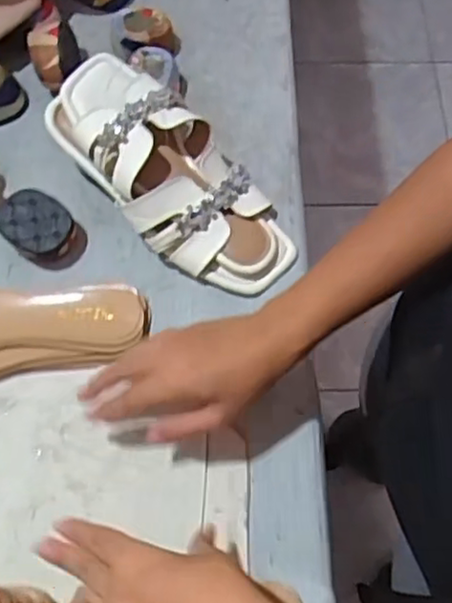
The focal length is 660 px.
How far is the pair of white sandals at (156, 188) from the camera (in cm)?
55.7
